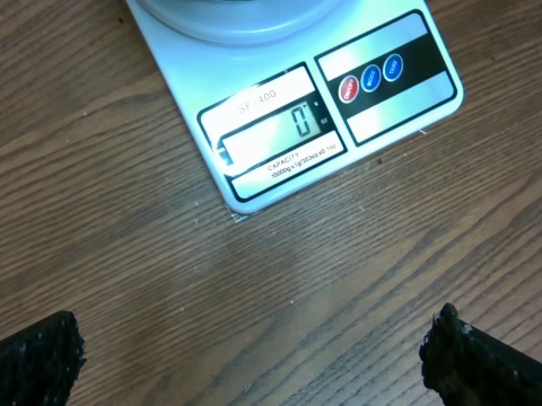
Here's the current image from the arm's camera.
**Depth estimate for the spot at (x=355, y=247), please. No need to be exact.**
22 cm

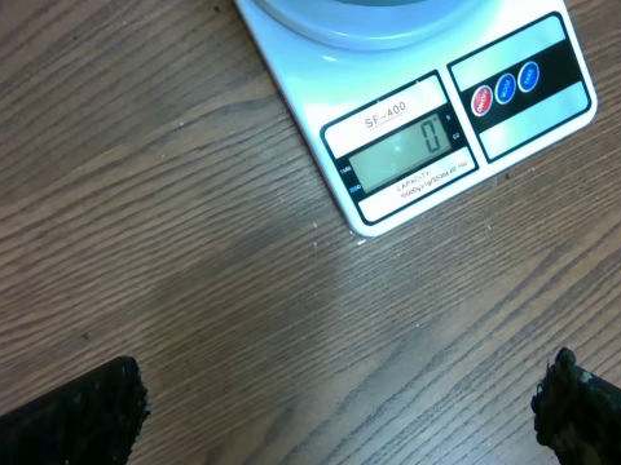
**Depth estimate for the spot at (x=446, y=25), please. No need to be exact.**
20 cm

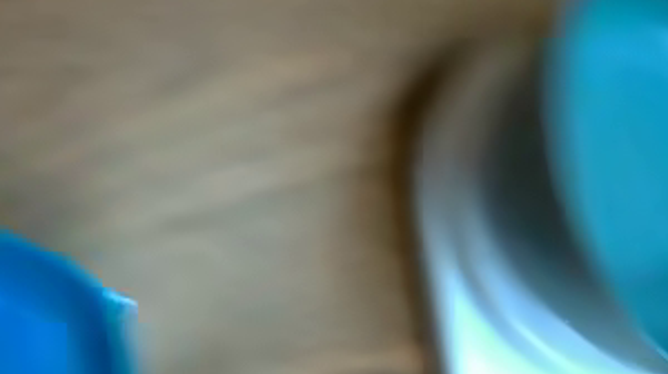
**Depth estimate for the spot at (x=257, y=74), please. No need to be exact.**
28 cm

